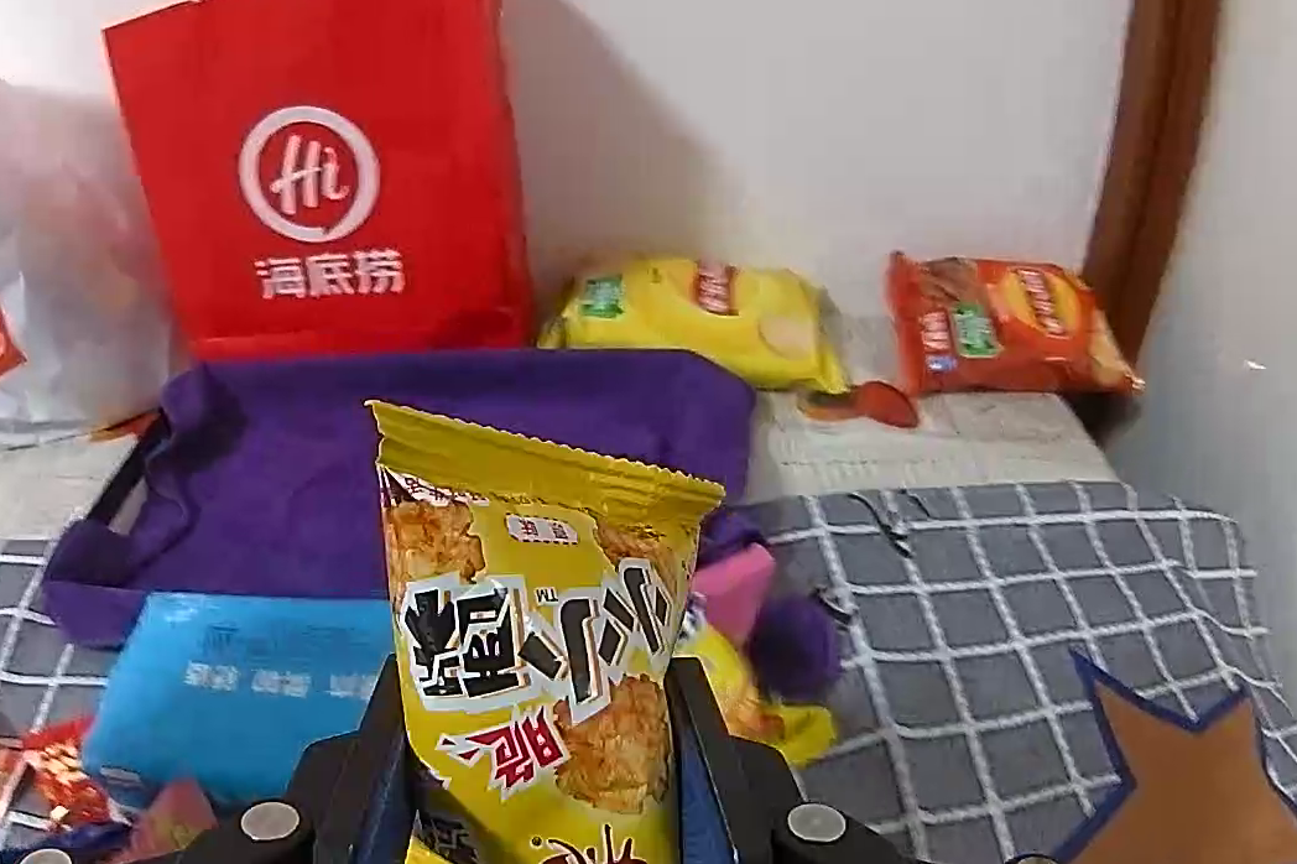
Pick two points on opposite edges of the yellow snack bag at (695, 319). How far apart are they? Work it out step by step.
Physical span ≈ 16.7 cm
Opposite edges: (565, 304), (826, 335)
Span in the image = √((826 - 565)² + (335 - 304)²) = 263 px
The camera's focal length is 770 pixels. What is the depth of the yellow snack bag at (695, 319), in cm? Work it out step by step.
Distance = focal length × physical span / span in the image = 770 × 16.7 / 263 = 48.9 cm
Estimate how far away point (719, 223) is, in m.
0.509
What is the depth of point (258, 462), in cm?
43.3
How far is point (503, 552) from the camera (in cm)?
9.5
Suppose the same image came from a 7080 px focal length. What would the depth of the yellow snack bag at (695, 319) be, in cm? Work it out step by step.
Distance = focal length × physical span / span in the image = 7080 × 16.7 / 263 = 449.6 cm
